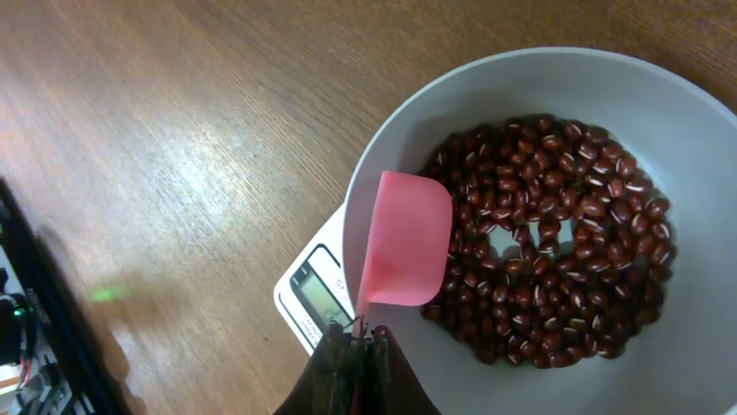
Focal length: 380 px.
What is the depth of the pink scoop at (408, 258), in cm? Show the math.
Actual size ≈ 2.6 cm
Endpoints: (366, 250), (444, 265)
Size in the image = √((444 - 366)² + (265 - 250)²) = 79 px
Depth = focal length × actual size / size in the image = 380 × 2.6 / 79 = 12.5 cm
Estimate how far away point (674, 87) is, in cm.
9.7
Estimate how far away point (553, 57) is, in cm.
10.9
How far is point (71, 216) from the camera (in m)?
0.382
